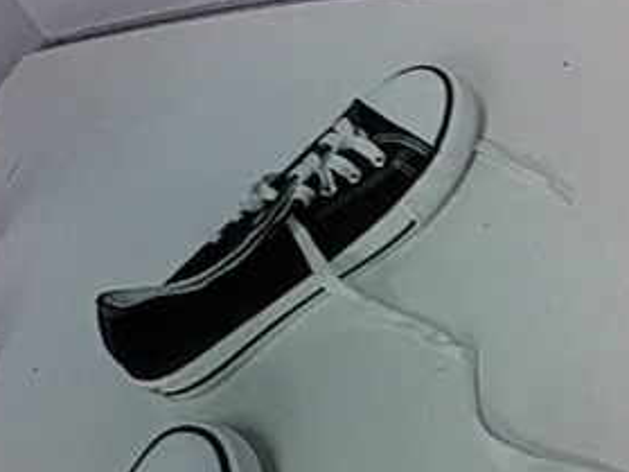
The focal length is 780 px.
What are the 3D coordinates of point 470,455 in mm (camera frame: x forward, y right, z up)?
(332, 70, -97)

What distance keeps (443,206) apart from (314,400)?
0.434 feet

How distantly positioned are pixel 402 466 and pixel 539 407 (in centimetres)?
6.9

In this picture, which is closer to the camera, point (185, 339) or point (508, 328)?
point (508, 328)

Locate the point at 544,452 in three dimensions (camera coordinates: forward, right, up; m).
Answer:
(0.318, 0.100, -0.093)

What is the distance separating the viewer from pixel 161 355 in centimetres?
40.4

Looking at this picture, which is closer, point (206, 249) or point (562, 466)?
point (562, 466)

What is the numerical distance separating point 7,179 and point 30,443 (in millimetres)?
310

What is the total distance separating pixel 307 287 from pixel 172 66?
340 millimetres

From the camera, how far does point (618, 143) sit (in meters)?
0.413

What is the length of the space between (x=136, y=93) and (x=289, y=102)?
7.09 inches

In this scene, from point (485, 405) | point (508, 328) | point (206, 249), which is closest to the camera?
point (485, 405)

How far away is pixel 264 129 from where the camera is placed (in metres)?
0.554

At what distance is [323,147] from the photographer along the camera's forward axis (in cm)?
43.5

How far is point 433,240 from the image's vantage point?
16.60 inches

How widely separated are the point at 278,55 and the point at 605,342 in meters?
0.371

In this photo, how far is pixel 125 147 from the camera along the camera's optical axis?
622mm

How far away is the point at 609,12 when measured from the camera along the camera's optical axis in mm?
491

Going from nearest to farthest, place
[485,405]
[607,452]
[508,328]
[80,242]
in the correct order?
[607,452], [485,405], [508,328], [80,242]

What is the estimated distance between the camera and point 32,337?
0.517m

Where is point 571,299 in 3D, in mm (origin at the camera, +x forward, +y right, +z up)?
(362, 124, -29)

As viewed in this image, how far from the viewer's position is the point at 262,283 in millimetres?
409

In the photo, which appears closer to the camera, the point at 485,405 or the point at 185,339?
the point at 485,405
